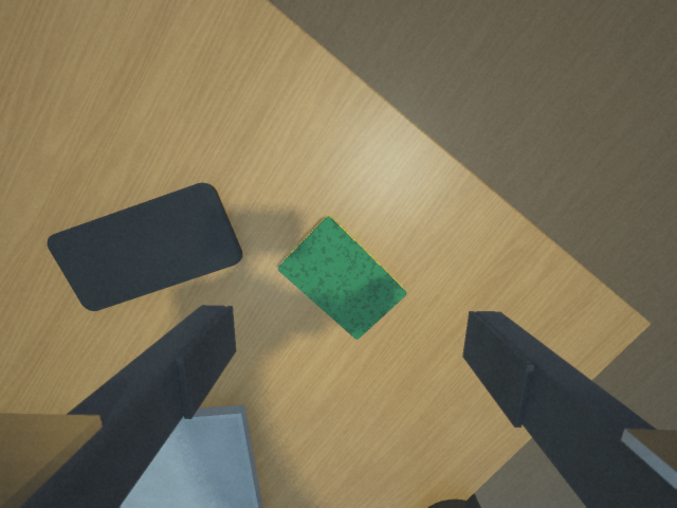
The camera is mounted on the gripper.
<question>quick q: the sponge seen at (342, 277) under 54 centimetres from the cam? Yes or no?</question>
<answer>yes</answer>
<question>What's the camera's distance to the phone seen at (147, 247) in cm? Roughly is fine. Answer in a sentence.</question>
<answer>The camera is 23 centimetres from the phone seen at (147, 247).</answer>
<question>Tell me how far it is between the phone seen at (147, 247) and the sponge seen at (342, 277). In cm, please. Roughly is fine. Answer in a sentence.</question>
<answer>It comes to 17 centimetres.</answer>
